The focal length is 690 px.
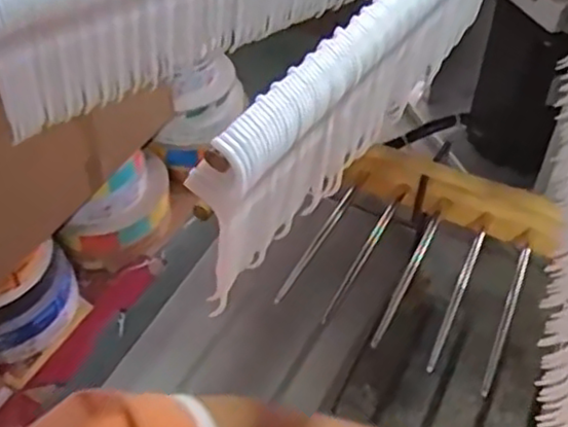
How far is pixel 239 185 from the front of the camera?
186 millimetres

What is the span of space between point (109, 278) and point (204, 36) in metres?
1.523

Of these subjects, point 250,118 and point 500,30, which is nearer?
point 250,118

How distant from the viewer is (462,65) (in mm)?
686

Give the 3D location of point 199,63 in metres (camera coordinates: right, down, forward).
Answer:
(-0.039, -0.069, 0.317)

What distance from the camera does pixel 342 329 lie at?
1.675 feet

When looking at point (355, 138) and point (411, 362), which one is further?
point (411, 362)

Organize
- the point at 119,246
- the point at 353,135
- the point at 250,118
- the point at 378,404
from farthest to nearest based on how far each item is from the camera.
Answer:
the point at 119,246, the point at 378,404, the point at 353,135, the point at 250,118

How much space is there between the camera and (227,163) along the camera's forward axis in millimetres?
181

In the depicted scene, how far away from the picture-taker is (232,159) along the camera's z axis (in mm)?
181

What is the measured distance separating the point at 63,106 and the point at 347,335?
0.295 metres

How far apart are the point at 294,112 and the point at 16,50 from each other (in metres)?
0.113

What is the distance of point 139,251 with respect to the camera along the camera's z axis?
180.1cm

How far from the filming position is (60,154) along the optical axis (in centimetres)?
153.4

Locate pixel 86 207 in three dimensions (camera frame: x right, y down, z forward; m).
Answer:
(-0.463, -0.018, 1.658)

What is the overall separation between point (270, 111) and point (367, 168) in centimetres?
28.2

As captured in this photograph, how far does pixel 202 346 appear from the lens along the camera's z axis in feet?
1.651

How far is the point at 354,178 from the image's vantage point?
1.536 ft

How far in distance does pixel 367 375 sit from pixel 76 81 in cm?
29.7

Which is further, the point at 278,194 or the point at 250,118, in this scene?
the point at 278,194

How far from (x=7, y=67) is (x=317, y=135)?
116 mm

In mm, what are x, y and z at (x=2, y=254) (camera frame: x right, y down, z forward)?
(-574, 80, 1458)

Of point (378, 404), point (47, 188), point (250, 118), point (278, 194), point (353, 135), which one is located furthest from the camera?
point (47, 188)
